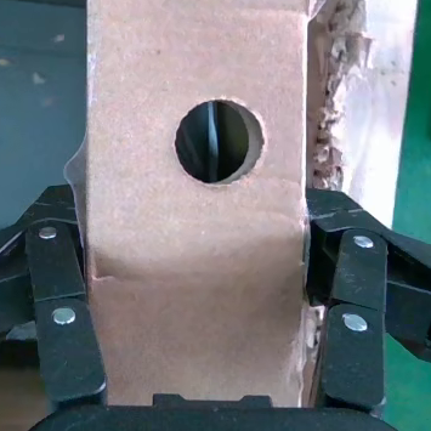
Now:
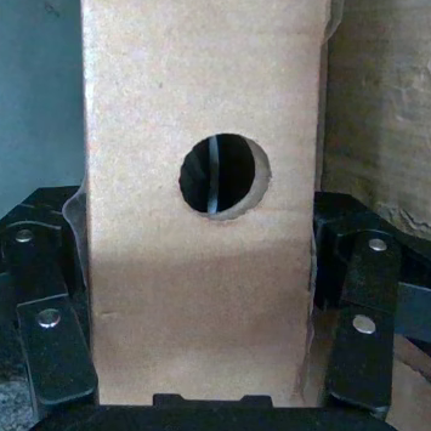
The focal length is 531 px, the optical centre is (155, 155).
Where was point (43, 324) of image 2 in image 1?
on the gripper
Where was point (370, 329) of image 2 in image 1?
on the gripper
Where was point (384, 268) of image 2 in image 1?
on the gripper
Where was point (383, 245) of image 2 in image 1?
on the gripper
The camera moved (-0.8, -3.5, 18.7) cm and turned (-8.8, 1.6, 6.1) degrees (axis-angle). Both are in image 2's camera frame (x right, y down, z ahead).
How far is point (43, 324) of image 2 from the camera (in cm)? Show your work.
In image 1: it moves with the camera, so can't triangulate
Estimated depth ≈ 8.9 cm
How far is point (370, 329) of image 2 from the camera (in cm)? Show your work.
In image 1: it moves with the camera, so can't triangulate
Estimated depth ≈ 8.9 cm
